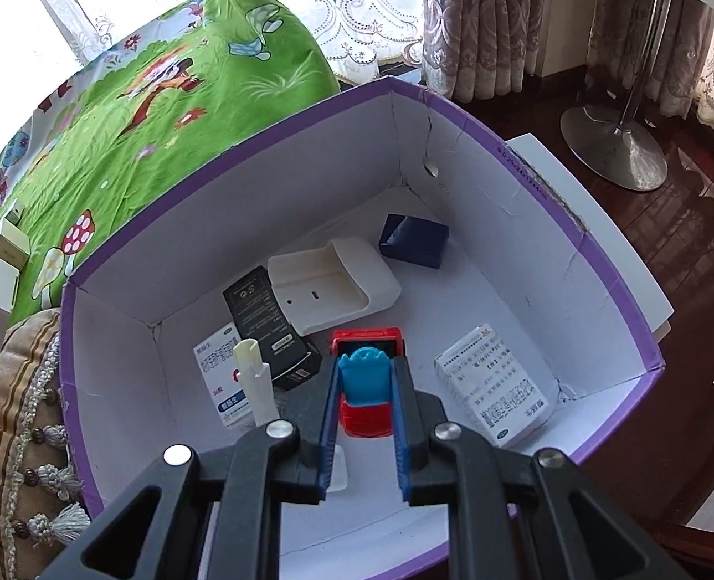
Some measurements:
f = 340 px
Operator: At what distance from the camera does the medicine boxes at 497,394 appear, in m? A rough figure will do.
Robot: around 0.18 m
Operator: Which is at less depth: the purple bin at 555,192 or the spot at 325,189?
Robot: the purple bin at 555,192
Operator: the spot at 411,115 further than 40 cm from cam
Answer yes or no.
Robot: no
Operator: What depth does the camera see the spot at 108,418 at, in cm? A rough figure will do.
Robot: around 18 cm
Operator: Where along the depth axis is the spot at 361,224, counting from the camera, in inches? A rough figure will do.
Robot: around 11 in
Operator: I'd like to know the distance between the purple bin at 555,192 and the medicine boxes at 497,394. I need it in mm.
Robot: around 116 mm
